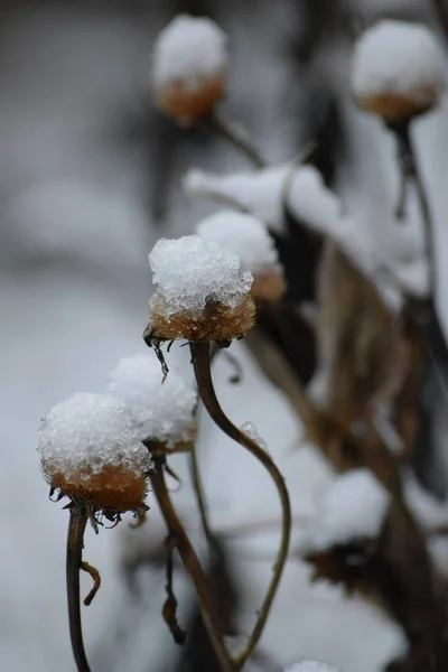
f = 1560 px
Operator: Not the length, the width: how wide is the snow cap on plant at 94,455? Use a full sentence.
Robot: The physical width of the snow cap on plant at 94,455 comes out to 2.6 centimeters.
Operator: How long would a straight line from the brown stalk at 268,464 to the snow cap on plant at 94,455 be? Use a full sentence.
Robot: The Euclidean distance from the brown stalk at 268,464 to the snow cap on plant at 94,455 measures 5.3 centimeters.
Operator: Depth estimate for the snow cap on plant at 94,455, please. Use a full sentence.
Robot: Relative to the camera, the snow cap on plant at 94,455 sits at a depth of 31.0 centimeters.
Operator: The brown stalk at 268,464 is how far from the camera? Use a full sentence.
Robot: The range from the camera to the brown stalk at 268,464 is 34.9 centimeters.
